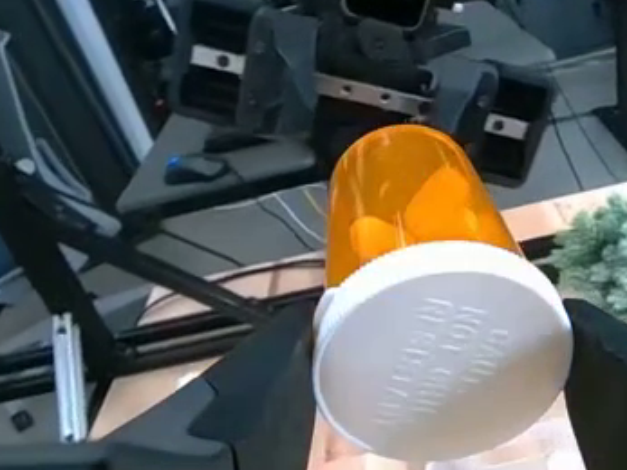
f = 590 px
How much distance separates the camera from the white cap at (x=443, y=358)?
About 0.091 meters.
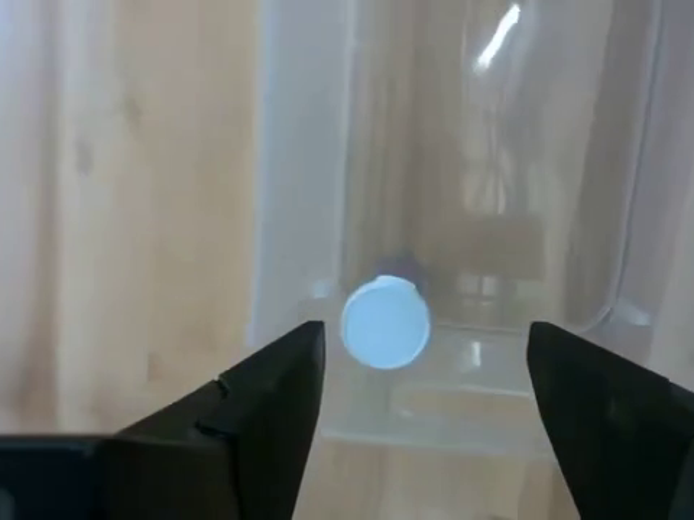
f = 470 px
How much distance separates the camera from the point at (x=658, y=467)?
About 0.060 meters.
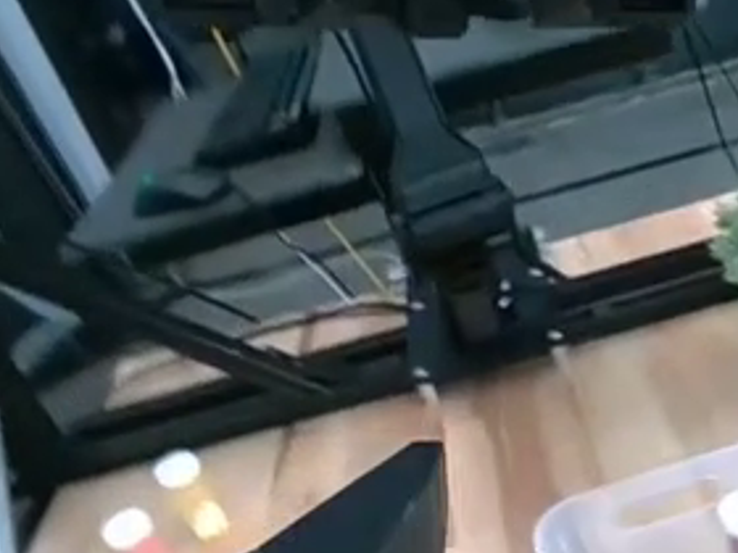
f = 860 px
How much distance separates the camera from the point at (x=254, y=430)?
About 0.700 meters.
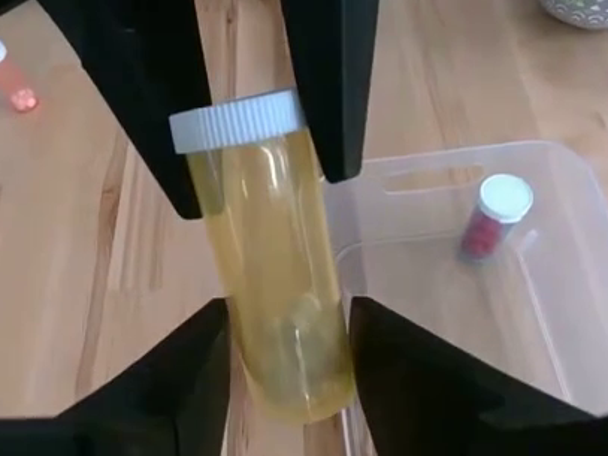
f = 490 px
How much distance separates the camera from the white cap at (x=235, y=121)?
About 0.084 meters.
